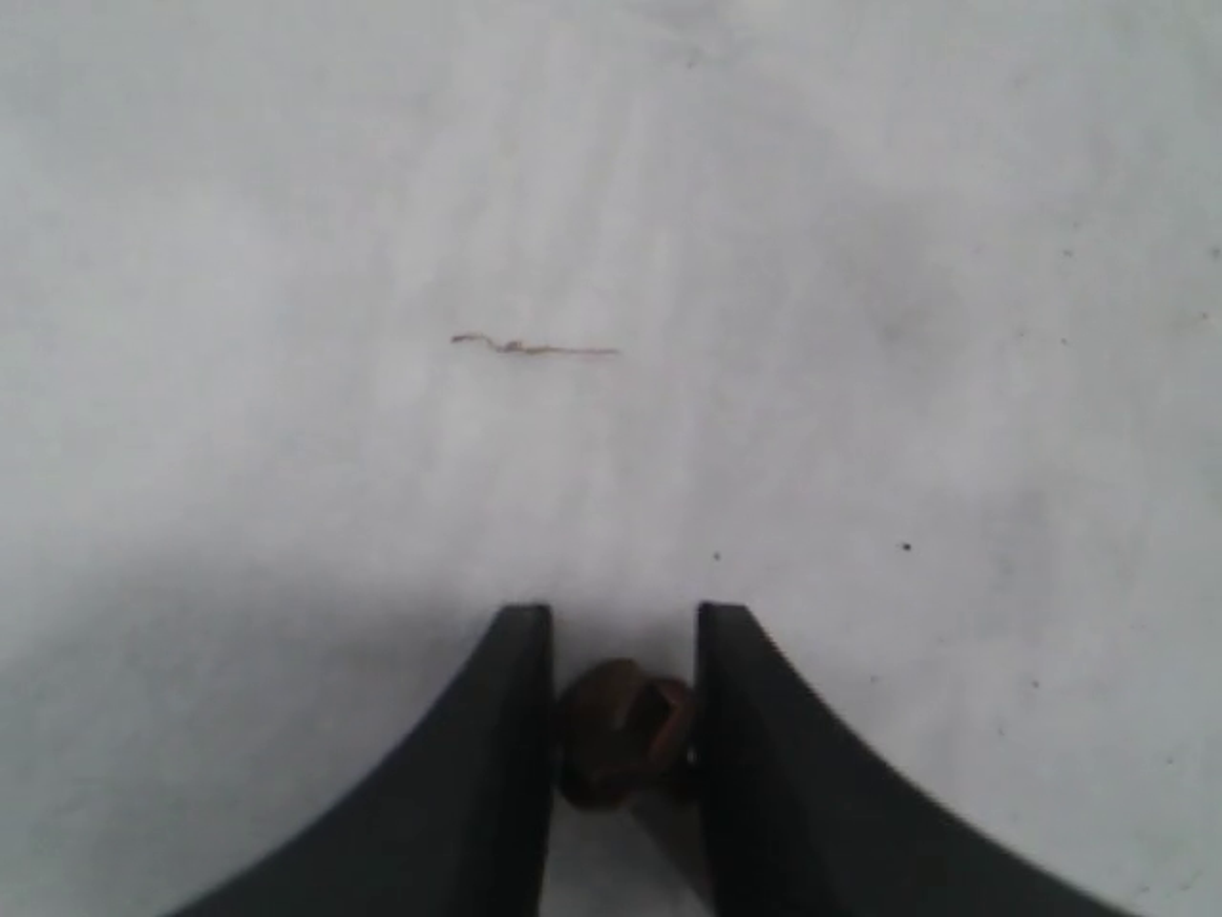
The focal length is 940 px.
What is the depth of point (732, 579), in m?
0.131
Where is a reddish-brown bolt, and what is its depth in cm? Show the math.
Location: (617, 728)
Edges: (627, 658), (627, 801)
Size in the image = 801 - 658 = 143 px
Physical size ≈ 1.7 cm
Distance = focal length * physical size / size in the image = 940 * 1.7 / 143 = 11.2 cm
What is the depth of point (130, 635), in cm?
10.5
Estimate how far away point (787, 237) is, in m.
0.134
